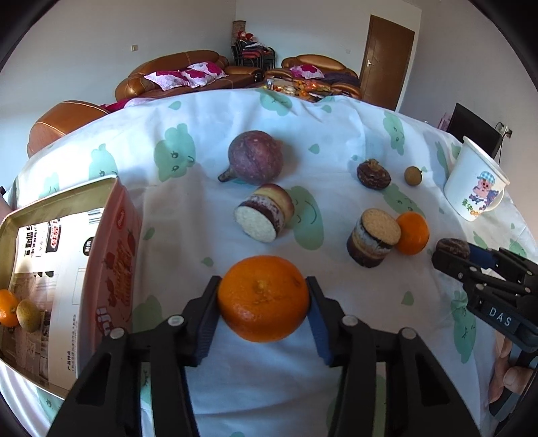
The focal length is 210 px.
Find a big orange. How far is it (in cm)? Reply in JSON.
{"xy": [262, 296], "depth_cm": 8.7}
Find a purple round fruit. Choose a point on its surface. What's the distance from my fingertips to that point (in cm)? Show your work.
Where the fingertips would meet: at (263, 283), depth ≈ 13.1 cm
Purple round fruit: at (255, 154), depth ≈ 15.4 cm
Ahead = object depth - fingertip depth = 15.4 - 13.1 = 2.3 cm
Right of the fingertips ≈ -0.6 cm
Down from the fingertips ≈ -9.4 cm
Total distance = √(ahead² + right² + down²) = √(2.3² + (-0.6)² + (-9.4)²) = 9.7 cm
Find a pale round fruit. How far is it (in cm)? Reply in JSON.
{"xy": [413, 175], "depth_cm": 20.4}
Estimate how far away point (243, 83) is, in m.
2.368
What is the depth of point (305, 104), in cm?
20.1
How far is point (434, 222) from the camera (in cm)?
17.3
